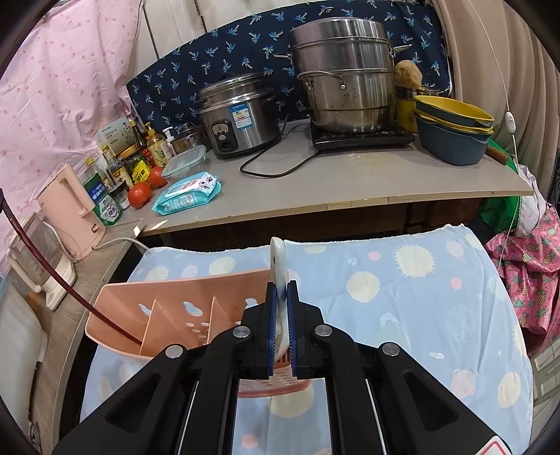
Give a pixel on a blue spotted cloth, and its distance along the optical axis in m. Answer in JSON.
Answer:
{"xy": [420, 298], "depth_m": 0.232}

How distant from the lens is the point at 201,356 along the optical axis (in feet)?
0.221

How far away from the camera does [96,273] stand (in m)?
0.352

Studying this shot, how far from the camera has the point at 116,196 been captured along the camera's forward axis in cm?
59.9

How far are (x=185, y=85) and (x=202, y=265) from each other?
0.851 m

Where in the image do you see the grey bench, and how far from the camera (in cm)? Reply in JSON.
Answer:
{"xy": [350, 189], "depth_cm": 40.0}

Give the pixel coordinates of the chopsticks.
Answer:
(77, 295)

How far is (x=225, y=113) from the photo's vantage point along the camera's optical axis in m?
0.550

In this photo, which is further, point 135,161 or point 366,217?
point 135,161

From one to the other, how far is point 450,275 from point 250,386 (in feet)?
0.971

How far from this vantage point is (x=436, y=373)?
0.511 ft

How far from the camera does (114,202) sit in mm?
583

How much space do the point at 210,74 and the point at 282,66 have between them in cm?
30.5

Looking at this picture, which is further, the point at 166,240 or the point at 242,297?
the point at 166,240

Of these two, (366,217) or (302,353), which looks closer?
(302,353)

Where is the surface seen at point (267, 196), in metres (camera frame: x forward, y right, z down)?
(0.443, -0.029, -0.080)

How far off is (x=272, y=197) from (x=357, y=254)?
0.211m

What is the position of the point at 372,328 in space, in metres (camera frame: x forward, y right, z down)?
(0.223, 0.108, 0.110)

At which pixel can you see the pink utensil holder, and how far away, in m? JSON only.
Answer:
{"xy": [182, 315], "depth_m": 0.180}

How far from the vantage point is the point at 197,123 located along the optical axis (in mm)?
882

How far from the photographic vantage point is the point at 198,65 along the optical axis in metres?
0.651

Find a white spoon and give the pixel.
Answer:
(278, 269)
